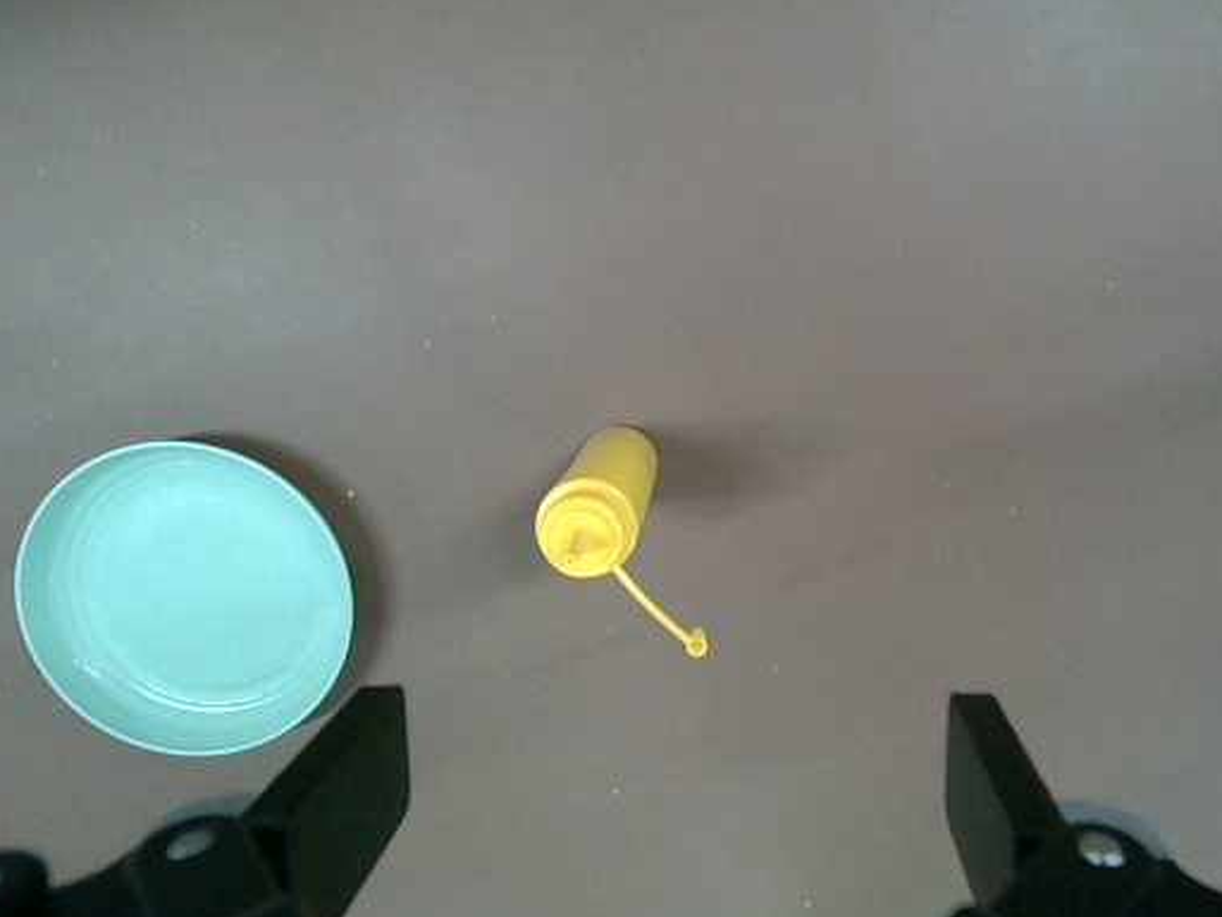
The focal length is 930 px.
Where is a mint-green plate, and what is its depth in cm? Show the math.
Position in the image: (180, 586)
Edge pixels: (17, 598), (352, 598)
Span in pixels = 352 − 17 = 335 px
Actual span ≈ 19.7 cm
Depth = focal length × actual span ÷ span in pixels = 930 × 19.7 ÷ 335 = 54.7 cm
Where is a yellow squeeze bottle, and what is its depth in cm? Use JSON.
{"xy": [588, 521], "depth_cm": 42.1}
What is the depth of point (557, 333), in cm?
55.3
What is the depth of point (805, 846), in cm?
60.8
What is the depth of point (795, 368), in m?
0.558
